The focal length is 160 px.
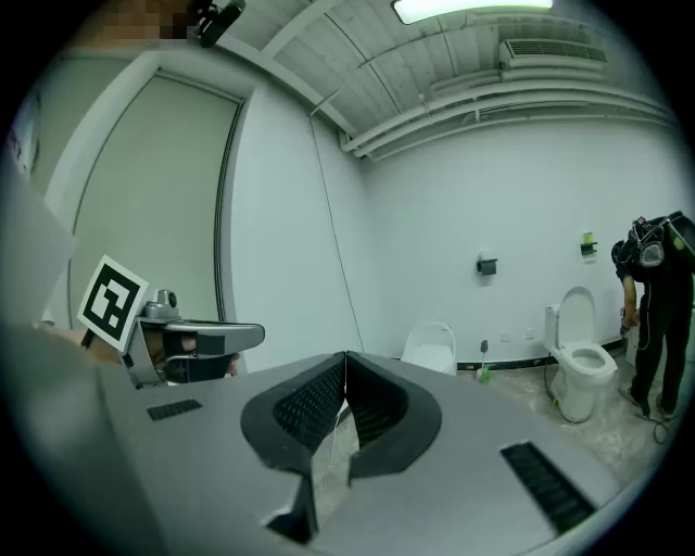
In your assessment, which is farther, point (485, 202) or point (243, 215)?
point (485, 202)

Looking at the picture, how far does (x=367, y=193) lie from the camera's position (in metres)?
1.916

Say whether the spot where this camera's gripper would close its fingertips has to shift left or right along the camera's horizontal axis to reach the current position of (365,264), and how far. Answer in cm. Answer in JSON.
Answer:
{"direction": "right", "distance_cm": 18.3}

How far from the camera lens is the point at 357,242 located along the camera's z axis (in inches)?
61.48

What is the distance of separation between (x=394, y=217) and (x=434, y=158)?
805 mm

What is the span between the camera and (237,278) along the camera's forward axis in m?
0.657

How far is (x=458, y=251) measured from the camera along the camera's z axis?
55.01 inches

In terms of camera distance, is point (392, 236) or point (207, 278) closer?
point (207, 278)

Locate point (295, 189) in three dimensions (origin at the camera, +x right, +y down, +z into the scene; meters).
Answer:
(-0.346, -0.570, 1.000)

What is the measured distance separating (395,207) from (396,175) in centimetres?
40.2

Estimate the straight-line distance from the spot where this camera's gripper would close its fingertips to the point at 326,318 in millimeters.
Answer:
1014

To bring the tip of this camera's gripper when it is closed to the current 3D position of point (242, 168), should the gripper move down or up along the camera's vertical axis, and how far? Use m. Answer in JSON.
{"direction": "up", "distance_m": 0.618}

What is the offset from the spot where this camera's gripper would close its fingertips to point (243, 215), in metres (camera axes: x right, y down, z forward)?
(-0.504, -0.344, 0.599)

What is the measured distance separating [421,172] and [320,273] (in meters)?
1.537

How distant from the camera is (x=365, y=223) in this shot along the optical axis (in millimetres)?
1758

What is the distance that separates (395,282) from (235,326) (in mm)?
1769

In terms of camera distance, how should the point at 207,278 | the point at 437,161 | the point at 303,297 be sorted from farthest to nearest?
the point at 437,161, the point at 303,297, the point at 207,278

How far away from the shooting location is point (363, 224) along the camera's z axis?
1.713m

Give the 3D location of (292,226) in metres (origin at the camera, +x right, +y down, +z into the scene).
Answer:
(-0.336, -0.295, 0.954)

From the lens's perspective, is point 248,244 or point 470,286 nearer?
point 248,244

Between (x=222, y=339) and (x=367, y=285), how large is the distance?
4.954 feet

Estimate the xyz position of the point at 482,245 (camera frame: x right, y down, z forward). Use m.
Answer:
(1.252, -0.268, 1.265)

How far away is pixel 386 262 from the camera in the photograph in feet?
6.040

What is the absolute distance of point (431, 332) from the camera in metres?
1.282

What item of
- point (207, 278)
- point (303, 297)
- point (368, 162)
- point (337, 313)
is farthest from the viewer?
point (368, 162)

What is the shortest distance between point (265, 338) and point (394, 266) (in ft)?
4.800

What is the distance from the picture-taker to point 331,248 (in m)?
1.229
